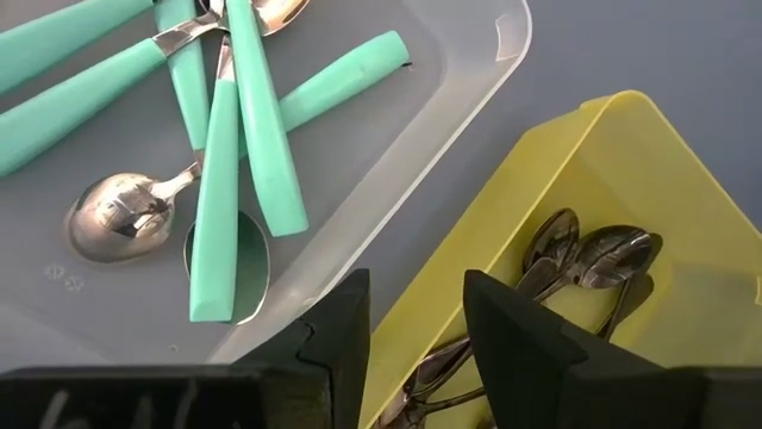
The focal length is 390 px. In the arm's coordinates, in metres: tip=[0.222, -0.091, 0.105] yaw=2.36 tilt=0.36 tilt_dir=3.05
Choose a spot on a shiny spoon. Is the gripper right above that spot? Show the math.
Shiny spoon: at (112, 234)
Spot straight below the gripper: (357, 238)
Offset right in the picture ~ -0.112 m
Offset up in the picture ~ 0.005 m
Picture right, in the arm's axes = (cos(yaw), sin(yaw)) = (cos(2.36), sin(2.36)) = (-0.710, 0.704)
Picture up, in the arm's axes = (-sin(yaw), cos(yaw)) = (-0.704, -0.710)
Move = offset right * picture right + offset up * picture up = -0.112 * (-0.710, 0.704) + 0.005 * (-0.704, -0.710) = (0.076, -0.082) m
Goal = tip + move = (0.222, -0.091) + (0.076, -0.082) = (0.298, -0.173) m
Distance to move = sqrt(0.076**2 + (-0.082)**2) = 0.112 m
Lined up (within 0.02 m)? 0.112 >= 0.02, so no
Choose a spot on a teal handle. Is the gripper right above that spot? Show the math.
Teal handle: at (36, 124)
Spot straight below the gripper: (357, 238)
Offset right in the picture ~ -0.133 m
Offset up in the picture ~ 0.052 m
Picture right, in the arm's axes = (cos(yaw), sin(yaw)) = (cos(2.36), sin(2.36)) = (-0.710, 0.704)
Picture up, in the arm's axes = (-sin(yaw), cos(yaw)) = (-0.704, -0.710)
Move = offset right * picture right + offset up * picture up = -0.133 * (-0.710, 0.704) + 0.052 * (-0.704, -0.710) = (0.058, -0.131) m
Goal = tip + move = (0.222, -0.091) + (0.058, -0.131) = (0.280, -0.222) m
Distance to move = sqrt(0.058**2 + (-0.131)**2) = 0.143 m
Lined up (within 0.02 m)? 0.143 >= 0.02, so no
